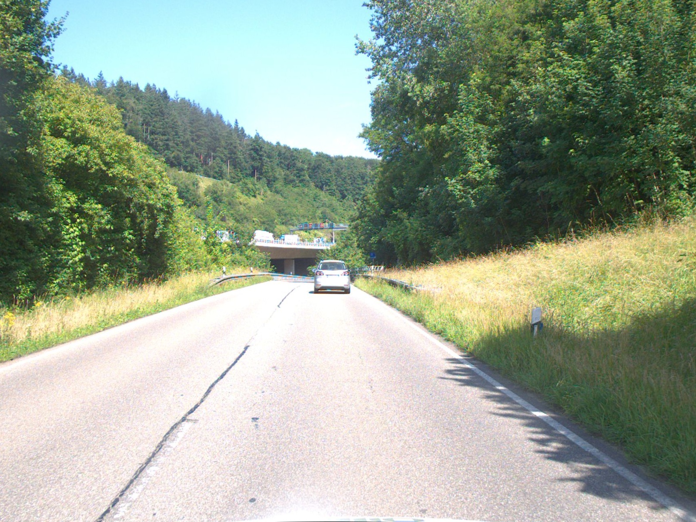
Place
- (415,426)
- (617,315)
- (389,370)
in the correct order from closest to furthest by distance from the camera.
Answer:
(415,426) → (389,370) → (617,315)

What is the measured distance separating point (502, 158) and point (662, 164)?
1185 centimetres

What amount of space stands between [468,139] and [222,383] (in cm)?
2989

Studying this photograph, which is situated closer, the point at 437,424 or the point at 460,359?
the point at 437,424

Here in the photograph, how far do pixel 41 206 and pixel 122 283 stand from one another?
7520 mm

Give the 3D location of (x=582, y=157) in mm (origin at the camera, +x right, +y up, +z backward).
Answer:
(8850, 3725, -26678)

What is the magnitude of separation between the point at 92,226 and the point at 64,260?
156cm

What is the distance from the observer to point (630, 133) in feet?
95.8

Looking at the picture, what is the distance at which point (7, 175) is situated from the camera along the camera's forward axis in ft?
48.9

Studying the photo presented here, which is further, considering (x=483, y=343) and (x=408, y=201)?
(x=408, y=201)

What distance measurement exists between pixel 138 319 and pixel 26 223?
360 centimetres

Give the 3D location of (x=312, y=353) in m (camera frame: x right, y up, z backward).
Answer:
(-0.58, -1.46, -11.62)

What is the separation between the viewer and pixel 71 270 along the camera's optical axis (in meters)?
19.3

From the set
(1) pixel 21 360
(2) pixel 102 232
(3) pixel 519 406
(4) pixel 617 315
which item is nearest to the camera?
(3) pixel 519 406

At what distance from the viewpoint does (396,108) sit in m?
51.4

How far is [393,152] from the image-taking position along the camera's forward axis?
228ft

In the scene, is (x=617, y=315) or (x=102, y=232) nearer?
(x=617, y=315)

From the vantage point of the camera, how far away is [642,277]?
562 inches

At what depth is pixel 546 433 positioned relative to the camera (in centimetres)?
645

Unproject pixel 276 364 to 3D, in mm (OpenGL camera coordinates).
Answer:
(-1053, -1452, -10362)

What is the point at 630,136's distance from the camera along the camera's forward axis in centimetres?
3036

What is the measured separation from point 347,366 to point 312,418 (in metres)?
3.26

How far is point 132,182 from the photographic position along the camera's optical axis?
23801 millimetres
